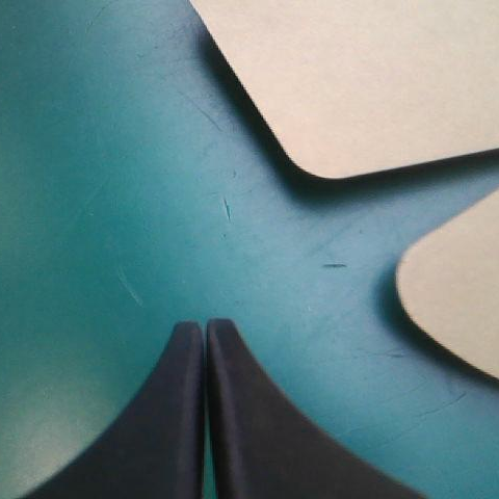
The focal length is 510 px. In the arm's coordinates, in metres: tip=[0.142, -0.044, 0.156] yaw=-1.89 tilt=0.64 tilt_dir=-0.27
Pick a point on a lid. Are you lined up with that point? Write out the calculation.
Lid: pixel (390, 72)
Spot straight below the gripper: (212, 363)
Offset right in the image ≈ 0.085 m
Offset up in the image ≈ 0.126 m
Image right, in the arm's axes = (cos(yaw), sin(yaw)) = (cos(-1.89), sin(-1.89)) = (-0.314, -0.949)
Image up, in the arm's axes = (-sin(yaw), cos(yaw)) = (0.949, -0.314)
Move = offset right × image right + offset up × image up = 0.085 × (-0.314, -0.949) + 0.126 × (0.949, -0.314) = (0.093, -0.120) m
Goal = tip + move = (0.142, -0.044) + (0.093, -0.120) = (0.235, -0.164) m
Distance to move = √(0.093² + (-0.120)²) = 0.152 m
Lined up (within 0.02 m)? 0.152 ≥ 0.02, so no
